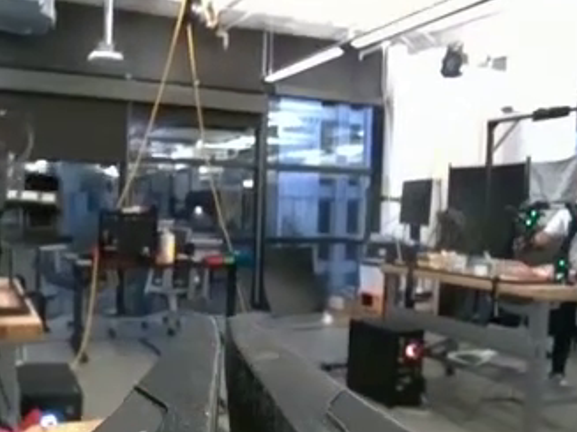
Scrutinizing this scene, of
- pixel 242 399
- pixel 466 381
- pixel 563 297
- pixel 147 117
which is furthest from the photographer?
pixel 147 117

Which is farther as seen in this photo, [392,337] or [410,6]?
[410,6]

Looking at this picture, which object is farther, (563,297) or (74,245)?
(74,245)

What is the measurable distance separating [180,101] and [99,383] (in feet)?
8.362

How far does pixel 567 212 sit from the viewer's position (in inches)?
134.58

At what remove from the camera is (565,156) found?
3748 mm

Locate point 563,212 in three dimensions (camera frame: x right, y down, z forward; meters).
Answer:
(1.443, -0.010, 3.412)

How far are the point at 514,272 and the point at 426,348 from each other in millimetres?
708

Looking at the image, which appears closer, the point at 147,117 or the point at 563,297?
the point at 563,297

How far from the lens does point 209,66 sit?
490.9 centimetres

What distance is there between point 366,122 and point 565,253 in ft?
8.202

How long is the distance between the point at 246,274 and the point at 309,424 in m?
4.888

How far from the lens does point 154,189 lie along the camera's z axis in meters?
4.590

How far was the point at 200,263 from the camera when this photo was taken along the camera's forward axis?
450.1 cm

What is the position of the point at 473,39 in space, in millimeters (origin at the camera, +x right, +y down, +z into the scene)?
(1511, -1476, 5304)

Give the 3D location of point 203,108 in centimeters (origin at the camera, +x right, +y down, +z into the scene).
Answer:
(-72.7, -90.6, 485.9)

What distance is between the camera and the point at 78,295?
4122 mm

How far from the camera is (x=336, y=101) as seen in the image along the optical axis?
17.677ft

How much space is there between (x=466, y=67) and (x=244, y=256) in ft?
8.074

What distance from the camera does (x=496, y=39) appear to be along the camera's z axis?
5.177 m

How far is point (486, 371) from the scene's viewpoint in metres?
3.681

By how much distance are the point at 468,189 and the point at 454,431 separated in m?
1.445

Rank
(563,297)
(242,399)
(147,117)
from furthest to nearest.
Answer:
(147,117) → (563,297) → (242,399)
